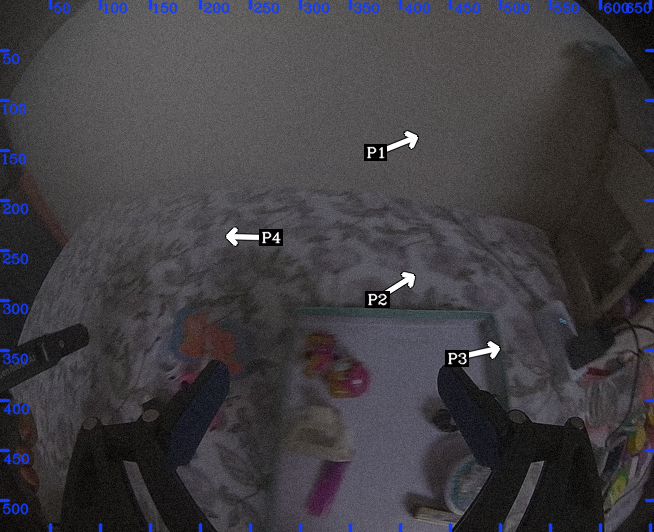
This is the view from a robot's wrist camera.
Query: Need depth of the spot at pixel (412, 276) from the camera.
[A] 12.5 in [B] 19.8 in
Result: A
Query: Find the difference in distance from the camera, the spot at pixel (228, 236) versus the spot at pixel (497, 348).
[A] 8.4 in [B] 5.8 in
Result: B
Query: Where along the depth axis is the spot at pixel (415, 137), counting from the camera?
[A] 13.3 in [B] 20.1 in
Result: A
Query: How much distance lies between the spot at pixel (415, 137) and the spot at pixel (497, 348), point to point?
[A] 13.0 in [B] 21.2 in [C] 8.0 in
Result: A
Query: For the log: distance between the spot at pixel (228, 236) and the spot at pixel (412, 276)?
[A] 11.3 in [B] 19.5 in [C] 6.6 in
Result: A
